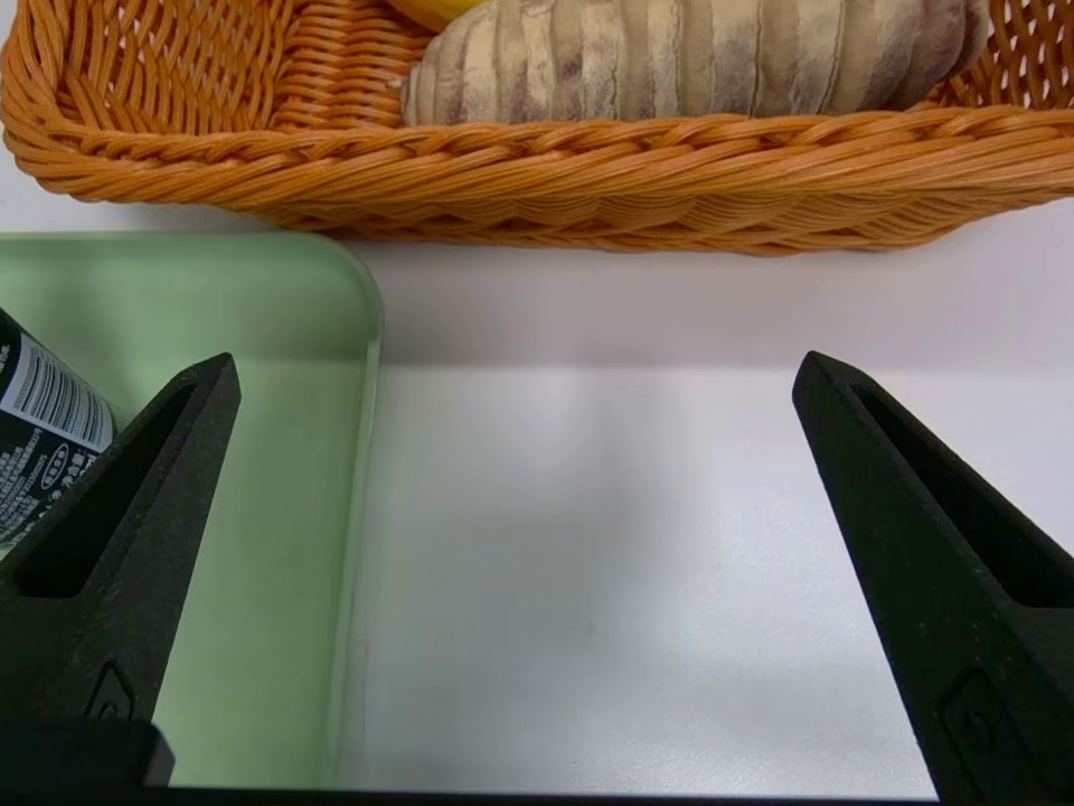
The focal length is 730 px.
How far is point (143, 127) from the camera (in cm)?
20.3
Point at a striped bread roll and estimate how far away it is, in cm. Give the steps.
Position in the image: (690, 61)
Edges: (415, 63), (979, 50)
Apparent span = √((979 − 415)² + (63 − 50)²) = 564 px
Real span ≈ 14.3 cm
Depth = focal length × real span ÷ apparent span = 730 × 14.3 ÷ 564 = 18.5 cm
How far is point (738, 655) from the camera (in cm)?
20.0
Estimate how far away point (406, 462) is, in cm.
23.0
